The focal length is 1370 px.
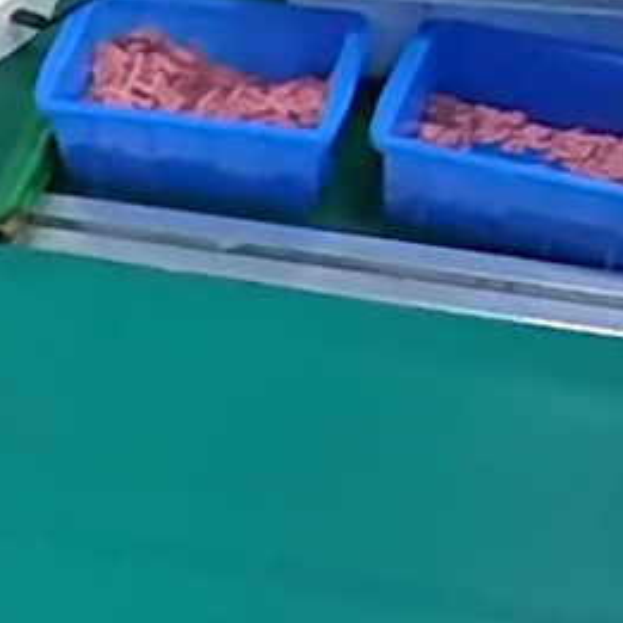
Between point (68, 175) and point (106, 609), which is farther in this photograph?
point (68, 175)

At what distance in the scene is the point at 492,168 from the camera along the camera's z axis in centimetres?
60.3

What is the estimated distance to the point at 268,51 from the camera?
68.9 cm

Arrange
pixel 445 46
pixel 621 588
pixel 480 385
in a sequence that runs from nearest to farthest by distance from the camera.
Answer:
pixel 621 588, pixel 480 385, pixel 445 46

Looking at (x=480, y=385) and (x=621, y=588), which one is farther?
(x=480, y=385)

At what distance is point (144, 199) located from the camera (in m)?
0.68

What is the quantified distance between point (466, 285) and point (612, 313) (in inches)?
2.48

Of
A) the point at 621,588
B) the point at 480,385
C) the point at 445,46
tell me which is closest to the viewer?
the point at 621,588

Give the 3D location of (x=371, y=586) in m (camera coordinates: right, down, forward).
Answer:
(0.023, 0.107, 0.534)

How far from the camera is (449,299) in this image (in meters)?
0.61

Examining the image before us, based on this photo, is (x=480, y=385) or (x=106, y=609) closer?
(x=106, y=609)

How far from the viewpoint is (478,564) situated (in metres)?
0.54

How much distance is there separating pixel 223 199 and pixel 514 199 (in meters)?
0.14

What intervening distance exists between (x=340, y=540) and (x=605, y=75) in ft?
0.82

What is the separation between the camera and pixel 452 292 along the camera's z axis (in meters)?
0.61

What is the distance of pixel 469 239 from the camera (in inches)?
24.93

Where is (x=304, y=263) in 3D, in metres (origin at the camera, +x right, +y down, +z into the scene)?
(-0.003, -0.021, 0.629)

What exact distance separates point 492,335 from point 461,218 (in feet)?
0.24

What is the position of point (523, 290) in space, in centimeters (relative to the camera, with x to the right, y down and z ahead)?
(9.2, -0.9, 61.0)

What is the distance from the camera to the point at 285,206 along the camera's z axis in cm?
67.4

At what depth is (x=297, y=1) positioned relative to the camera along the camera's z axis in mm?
663

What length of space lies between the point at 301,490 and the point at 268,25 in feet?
0.79

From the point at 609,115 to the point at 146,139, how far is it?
8.51 inches
